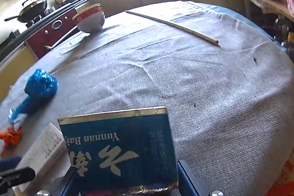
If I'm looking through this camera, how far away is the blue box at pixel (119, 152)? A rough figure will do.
9 centimeters
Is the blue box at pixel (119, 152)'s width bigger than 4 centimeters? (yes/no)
yes
